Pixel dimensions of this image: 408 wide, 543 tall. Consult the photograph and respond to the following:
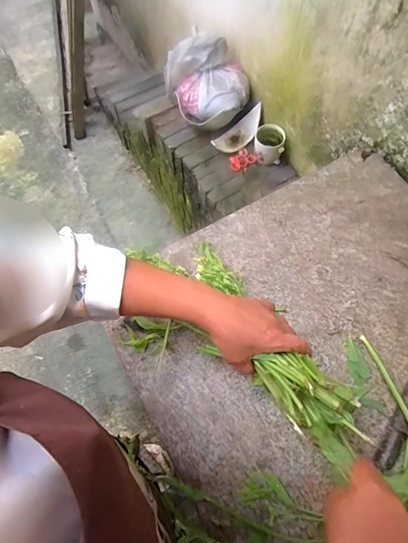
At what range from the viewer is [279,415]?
20.62 inches

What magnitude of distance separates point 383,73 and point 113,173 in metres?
1.225

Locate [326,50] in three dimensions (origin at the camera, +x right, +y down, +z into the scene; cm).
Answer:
(24.3, -43.9, 73.1)

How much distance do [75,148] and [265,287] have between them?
1.413 meters

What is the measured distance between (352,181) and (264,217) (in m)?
0.190

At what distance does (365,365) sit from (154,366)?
0.315 m

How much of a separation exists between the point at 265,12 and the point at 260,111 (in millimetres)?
246

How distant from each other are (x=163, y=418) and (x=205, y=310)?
216mm

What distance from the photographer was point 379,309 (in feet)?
1.933

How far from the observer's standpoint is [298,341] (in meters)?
0.422

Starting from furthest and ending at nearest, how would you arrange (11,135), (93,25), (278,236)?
(93,25), (11,135), (278,236)

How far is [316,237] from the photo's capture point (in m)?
0.644

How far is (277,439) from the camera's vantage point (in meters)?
0.511

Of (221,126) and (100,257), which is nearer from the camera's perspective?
(100,257)

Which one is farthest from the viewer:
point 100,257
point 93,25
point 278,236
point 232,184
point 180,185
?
point 93,25

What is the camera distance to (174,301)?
0.388 m

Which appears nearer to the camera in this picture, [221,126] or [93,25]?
[221,126]

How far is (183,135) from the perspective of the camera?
1.071 meters

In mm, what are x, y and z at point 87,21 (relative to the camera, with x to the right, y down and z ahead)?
(-633, -1353, 1990)

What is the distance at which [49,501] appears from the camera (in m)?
0.189

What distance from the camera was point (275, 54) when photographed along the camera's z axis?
2.857 ft

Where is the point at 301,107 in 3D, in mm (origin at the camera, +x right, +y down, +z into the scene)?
(237, -401, 900)

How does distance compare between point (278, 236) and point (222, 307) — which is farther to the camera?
point (278, 236)
